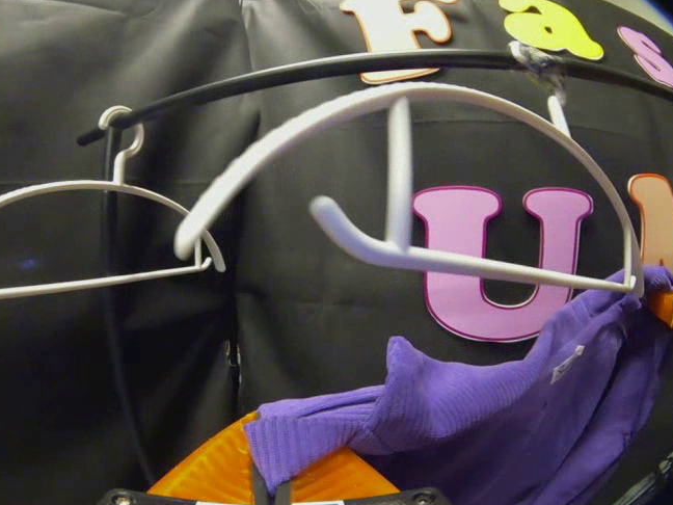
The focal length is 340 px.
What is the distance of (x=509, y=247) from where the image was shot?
0.497 m

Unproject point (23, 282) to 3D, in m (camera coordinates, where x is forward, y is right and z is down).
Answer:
(0.245, -0.344, 0.035)

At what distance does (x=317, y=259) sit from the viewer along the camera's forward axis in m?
0.578

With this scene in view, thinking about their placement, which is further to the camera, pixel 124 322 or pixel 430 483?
pixel 124 322

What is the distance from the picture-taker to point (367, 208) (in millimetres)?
564

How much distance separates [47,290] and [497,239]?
58.5cm

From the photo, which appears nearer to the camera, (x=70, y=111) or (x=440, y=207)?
(x=70, y=111)

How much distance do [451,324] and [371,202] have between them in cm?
26.8

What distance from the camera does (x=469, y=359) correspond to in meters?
0.500

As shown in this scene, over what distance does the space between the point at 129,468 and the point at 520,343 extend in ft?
2.214

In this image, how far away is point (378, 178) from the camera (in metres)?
0.559

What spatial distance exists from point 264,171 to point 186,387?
472mm

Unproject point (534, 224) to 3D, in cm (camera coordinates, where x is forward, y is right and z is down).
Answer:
(47.7, 33.0, -5.3)

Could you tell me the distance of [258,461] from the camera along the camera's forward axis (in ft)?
0.271

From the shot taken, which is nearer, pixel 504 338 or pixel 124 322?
pixel 124 322

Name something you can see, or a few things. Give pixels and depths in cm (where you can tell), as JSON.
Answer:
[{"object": "black upright pole", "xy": [109, 297], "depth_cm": 24.1}, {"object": "black rail", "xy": [335, 67], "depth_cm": 19.9}, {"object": "white hanger", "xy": [429, 183]}, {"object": "purple ribbed garment", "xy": [491, 422]}]

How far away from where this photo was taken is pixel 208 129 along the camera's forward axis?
0.511 meters

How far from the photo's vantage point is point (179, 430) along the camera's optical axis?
1.488 feet
